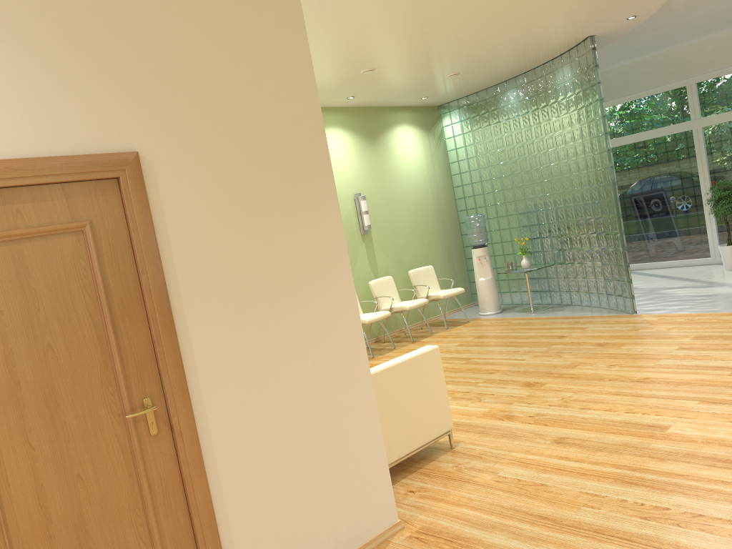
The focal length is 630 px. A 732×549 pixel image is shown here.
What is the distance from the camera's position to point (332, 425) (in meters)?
3.19

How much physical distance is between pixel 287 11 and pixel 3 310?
76.1 inches

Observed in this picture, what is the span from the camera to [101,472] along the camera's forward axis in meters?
2.42

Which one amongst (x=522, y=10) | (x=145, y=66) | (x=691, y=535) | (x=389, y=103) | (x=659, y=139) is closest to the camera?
(x=145, y=66)

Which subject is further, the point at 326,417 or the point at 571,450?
the point at 571,450

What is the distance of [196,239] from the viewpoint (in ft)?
9.02

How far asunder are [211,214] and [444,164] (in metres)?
7.97

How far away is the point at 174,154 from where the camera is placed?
271 centimetres

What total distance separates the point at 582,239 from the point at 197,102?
22.4 feet

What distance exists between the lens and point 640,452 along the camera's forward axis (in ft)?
12.6

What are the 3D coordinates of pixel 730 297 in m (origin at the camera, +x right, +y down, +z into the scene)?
(4.40, 0.27, 7.65)

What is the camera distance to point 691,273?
9819 mm

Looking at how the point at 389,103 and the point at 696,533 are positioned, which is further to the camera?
the point at 389,103

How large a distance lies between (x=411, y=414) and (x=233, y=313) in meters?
1.78

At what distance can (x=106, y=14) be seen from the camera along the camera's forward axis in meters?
2.55

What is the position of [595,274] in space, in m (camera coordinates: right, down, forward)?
(3.04, 0.00, 8.41)

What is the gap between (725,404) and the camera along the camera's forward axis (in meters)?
4.35

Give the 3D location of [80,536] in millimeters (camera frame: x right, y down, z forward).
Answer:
(-1060, 972, 2353)

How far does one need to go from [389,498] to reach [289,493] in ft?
2.23

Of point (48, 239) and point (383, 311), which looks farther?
point (383, 311)

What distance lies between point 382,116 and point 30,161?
7559 millimetres

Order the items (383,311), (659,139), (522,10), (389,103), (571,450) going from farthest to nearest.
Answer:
(659,139) > (389,103) > (383,311) > (522,10) > (571,450)

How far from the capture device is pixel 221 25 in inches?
115
